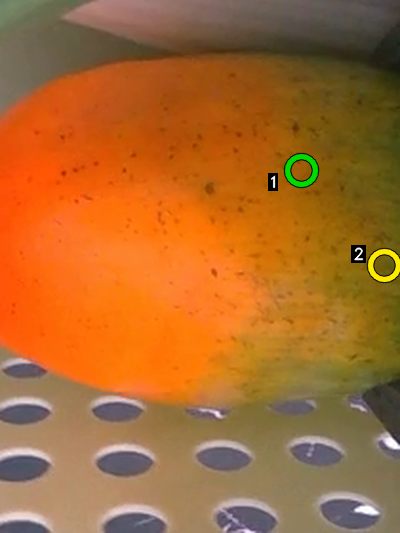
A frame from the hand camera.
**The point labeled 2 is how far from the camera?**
112 millimeters

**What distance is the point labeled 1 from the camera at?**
109 millimeters

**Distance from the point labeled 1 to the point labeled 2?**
18 millimeters

